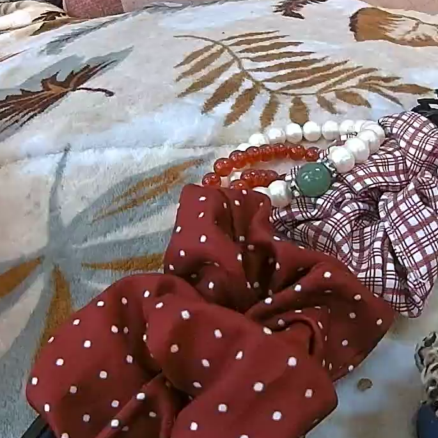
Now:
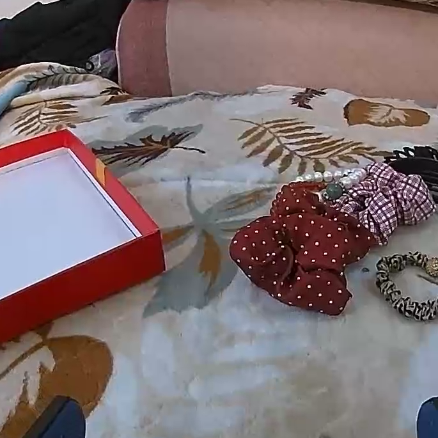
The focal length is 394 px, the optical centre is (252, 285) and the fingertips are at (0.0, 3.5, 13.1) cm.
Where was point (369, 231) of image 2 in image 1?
[384, 288]
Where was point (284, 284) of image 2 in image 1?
out of view
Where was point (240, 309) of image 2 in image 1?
out of view
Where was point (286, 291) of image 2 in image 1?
out of view
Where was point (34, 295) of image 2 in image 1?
out of view
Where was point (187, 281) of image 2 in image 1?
[7, 400]
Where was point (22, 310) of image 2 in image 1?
out of view
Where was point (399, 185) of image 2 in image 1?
out of view
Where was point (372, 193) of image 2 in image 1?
[395, 183]
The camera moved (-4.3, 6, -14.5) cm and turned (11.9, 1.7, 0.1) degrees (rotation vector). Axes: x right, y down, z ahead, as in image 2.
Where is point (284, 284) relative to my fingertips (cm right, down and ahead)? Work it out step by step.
In image 1: out of view, so can't triangulate
Depth by eye ≈ 21.4 cm
Right of the camera = (x − centre x) × depth / focal length = (284 − 252) × 21.4 / 394 = 1.7 cm
Down from the camera = (y − centre y) × depth / focal length = (284 − 285) × 21.4 / 394 = -0.1 cm
Offset = (right, down, depth) − fingertips = (1.7, -0.1, 21.4) − (0.0, 3.5, 13.1) = (1.7, -3.6, 8.3) cm
Would closing now pinch that exact spot? no
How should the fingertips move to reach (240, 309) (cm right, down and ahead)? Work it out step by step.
In image 1: out of view, so can't triangulate
Depth by eye ≈ 21.8 cm
Right of the camera = (x − centre x) × depth / focal length = (240 − 252) × 21.8 / 394 = -0.7 cm
Down from the camera = (y − centre y) × depth / focal length = (309 − 285) × 21.8 / 394 = 1.3 cm
Offset = (right, down, depth) − fingertips = (-0.7, 1.3, 21.8) − (0.0, 3.5, 13.1) = (-0.7, -2.2, 8.7) cm
Would closing now pinch that exact spot? no
